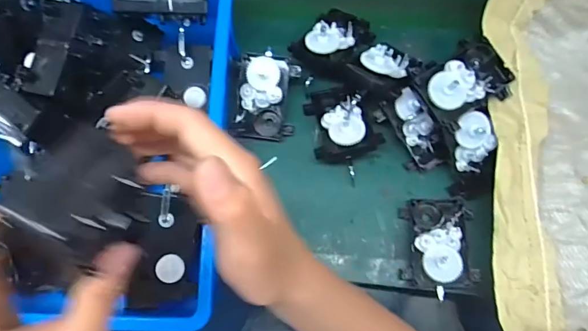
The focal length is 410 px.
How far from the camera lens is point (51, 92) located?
406 millimetres

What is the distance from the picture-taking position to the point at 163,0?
1.510ft

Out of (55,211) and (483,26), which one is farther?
(483,26)

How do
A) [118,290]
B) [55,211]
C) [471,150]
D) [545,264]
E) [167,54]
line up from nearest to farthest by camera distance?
[55,211] → [118,290] → [545,264] → [471,150] → [167,54]

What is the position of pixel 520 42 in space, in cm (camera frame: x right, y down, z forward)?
(27.1, -14.7, 49.2)

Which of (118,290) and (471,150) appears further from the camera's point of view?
(471,150)

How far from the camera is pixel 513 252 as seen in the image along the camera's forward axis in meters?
0.414

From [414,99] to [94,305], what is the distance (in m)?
0.378

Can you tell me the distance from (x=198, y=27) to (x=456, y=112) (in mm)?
321

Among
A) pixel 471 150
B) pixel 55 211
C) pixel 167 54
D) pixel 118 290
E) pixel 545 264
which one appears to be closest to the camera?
pixel 55 211

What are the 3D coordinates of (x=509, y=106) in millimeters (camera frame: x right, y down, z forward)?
(245, -67, 466)

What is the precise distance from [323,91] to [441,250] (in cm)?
24.6

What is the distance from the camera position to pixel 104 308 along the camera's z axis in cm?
22.8

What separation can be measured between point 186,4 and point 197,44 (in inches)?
2.25

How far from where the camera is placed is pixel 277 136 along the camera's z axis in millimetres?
513

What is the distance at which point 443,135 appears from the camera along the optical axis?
0.460 meters

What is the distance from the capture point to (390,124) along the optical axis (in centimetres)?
50.0

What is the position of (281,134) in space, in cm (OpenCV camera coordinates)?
(-1.5, -3.9, 52.3)

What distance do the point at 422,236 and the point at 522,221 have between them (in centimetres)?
10.3

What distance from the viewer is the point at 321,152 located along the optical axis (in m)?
0.483

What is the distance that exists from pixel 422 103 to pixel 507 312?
0.768ft

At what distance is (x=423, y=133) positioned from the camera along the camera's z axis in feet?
1.604

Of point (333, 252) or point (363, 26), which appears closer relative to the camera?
point (333, 252)
